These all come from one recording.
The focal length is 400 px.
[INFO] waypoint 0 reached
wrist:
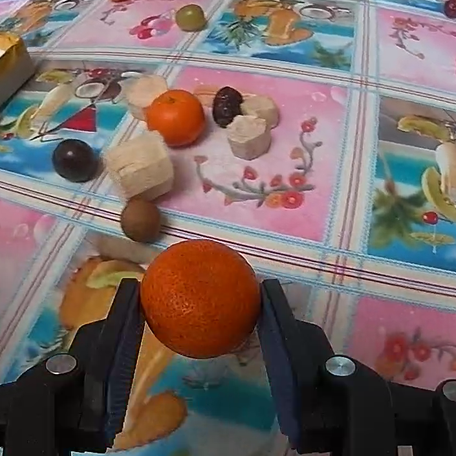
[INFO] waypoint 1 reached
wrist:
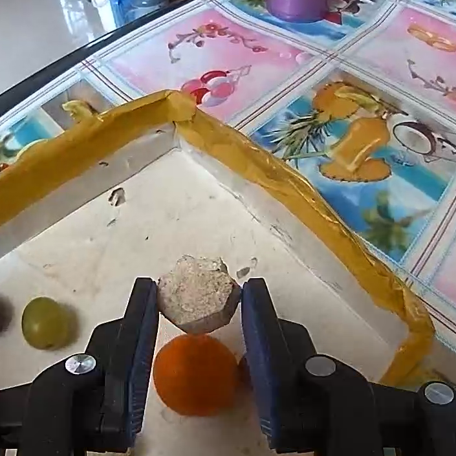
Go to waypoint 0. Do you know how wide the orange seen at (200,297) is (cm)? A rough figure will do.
Roughly 3 cm.
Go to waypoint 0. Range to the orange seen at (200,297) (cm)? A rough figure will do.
Depth: 10 cm.
